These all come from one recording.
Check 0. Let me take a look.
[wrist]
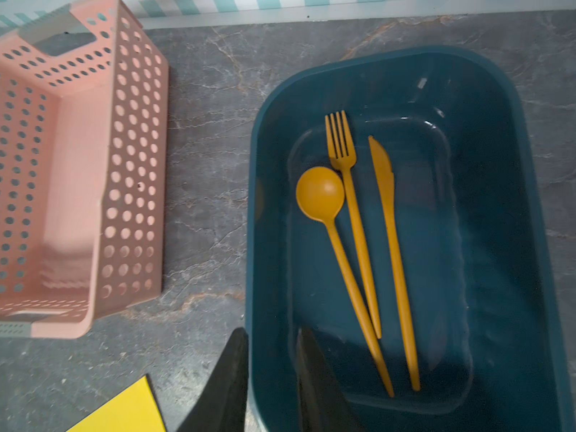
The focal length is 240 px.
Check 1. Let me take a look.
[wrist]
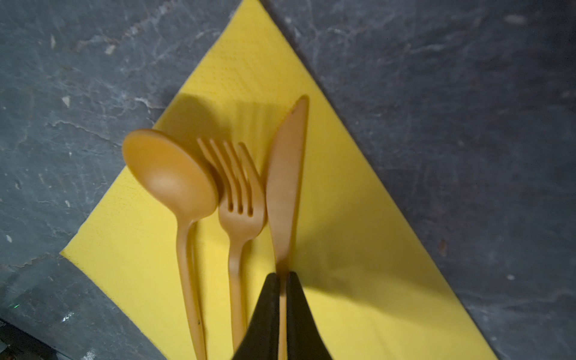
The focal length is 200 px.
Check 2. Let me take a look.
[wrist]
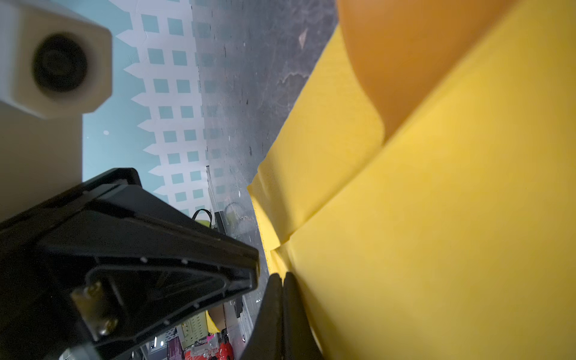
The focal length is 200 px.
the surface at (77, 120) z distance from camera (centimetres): 9.3
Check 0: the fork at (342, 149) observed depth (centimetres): 22.0
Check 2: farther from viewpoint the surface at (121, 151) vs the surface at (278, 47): surface at (121, 151)
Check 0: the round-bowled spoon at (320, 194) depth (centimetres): 21.1
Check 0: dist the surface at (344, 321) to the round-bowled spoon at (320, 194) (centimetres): 10.2
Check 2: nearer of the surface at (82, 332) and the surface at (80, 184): surface at (82, 332)
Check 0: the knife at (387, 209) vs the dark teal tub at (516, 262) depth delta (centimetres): 6.3
